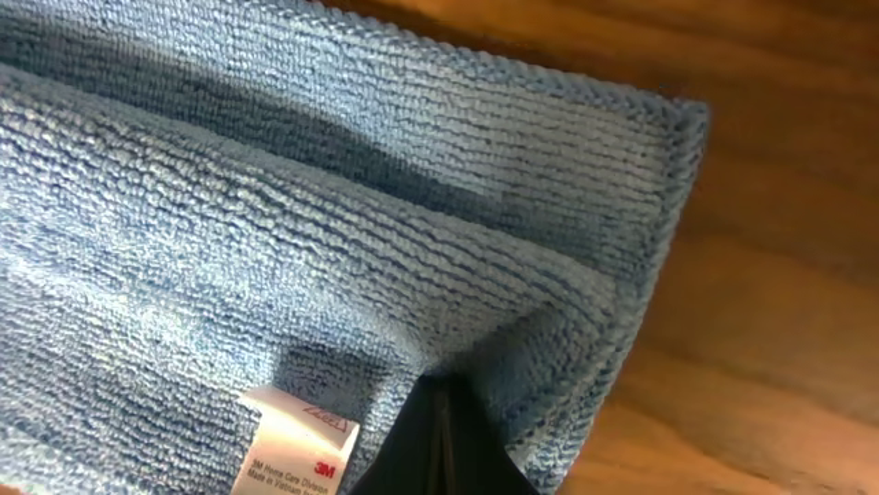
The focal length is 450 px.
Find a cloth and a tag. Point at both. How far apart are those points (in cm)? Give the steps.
Cloth: at (334, 206), depth: about 8.1 cm
Tag: at (294, 465), depth: about 10.1 cm
Offset across the image: about 5.9 cm
Depth offset = 10.1 - 8.1 = 2.0 cm
Straight-line distance = sqrt(offset across the image^2 + depth offset^2) = sqrt(5.9^2 + 2.0^2) = 6.2 cm
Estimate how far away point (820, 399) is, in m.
0.087
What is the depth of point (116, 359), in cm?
10.5
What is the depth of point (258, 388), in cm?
10.0
